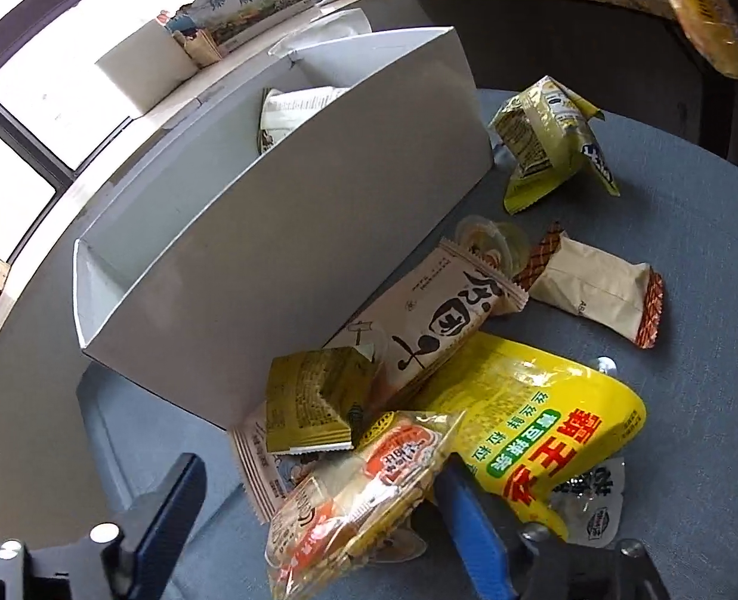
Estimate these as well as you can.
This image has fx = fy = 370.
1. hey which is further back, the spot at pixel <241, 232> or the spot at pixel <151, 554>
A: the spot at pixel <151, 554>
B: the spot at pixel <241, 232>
B: the spot at pixel <241, 232>
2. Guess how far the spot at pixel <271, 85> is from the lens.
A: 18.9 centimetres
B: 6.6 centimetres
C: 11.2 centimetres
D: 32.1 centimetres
D: 32.1 centimetres
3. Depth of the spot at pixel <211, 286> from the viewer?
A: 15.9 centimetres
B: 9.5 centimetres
A: 15.9 centimetres
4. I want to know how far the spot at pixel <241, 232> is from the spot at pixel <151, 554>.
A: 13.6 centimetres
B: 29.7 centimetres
A: 13.6 centimetres
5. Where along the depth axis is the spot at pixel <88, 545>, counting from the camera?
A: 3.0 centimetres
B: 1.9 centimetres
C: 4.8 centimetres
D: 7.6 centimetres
C: 4.8 centimetres
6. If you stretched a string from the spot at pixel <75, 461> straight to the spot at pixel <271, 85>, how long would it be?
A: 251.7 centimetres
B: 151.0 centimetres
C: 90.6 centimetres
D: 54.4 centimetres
D: 54.4 centimetres
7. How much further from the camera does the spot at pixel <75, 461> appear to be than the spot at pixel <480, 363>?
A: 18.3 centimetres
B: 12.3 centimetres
A: 18.3 centimetres
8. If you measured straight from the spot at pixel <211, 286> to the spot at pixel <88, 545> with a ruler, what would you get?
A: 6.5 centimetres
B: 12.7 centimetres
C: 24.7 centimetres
B: 12.7 centimetres
